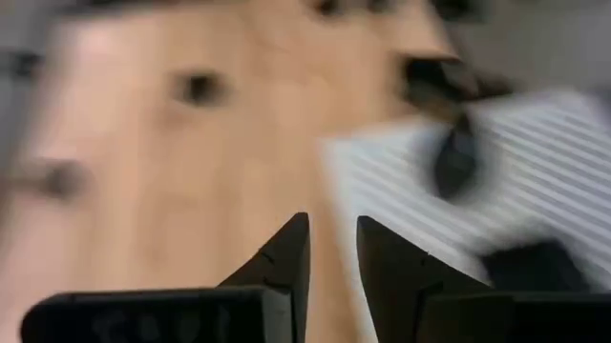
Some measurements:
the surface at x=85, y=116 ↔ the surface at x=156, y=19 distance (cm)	25.2
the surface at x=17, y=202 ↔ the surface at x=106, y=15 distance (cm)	42.4
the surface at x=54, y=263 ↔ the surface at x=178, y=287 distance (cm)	17.7
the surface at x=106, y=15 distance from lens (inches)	25.3
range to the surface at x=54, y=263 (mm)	398
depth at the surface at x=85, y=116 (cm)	51.5
